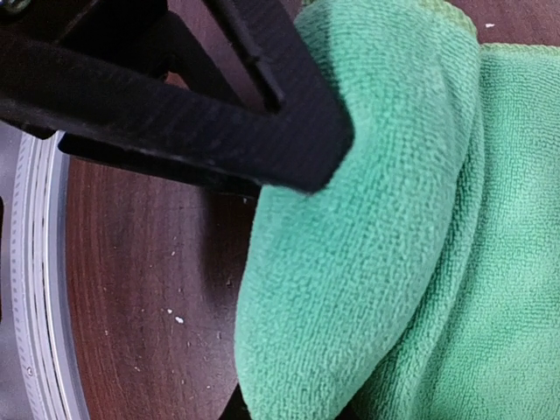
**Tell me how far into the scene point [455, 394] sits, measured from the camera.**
about 7.3 cm

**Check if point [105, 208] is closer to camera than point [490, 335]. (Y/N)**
N

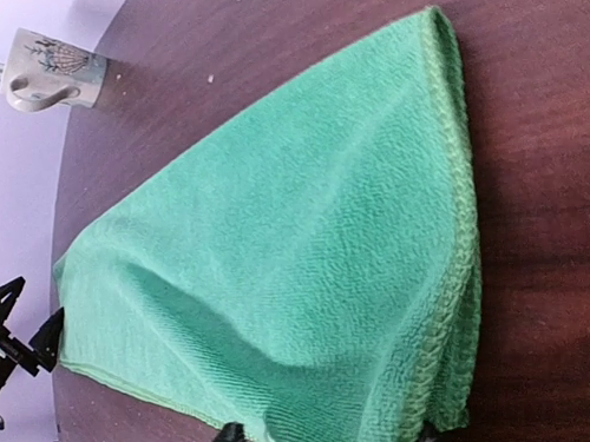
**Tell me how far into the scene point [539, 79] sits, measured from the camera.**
about 8.8 cm

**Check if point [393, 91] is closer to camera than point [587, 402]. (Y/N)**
N

